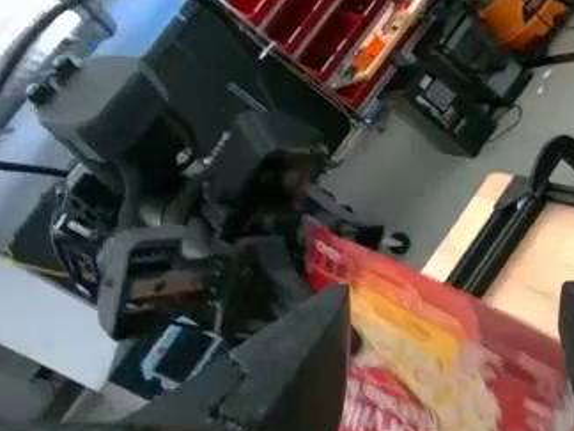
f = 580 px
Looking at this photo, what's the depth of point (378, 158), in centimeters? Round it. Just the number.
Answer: 417
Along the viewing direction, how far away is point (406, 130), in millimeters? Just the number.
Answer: 4047
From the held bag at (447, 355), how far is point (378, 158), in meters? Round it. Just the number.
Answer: 4.01
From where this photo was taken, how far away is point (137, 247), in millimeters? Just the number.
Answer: 275
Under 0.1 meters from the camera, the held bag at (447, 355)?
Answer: No
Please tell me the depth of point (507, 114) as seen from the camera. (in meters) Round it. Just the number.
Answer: 2.84
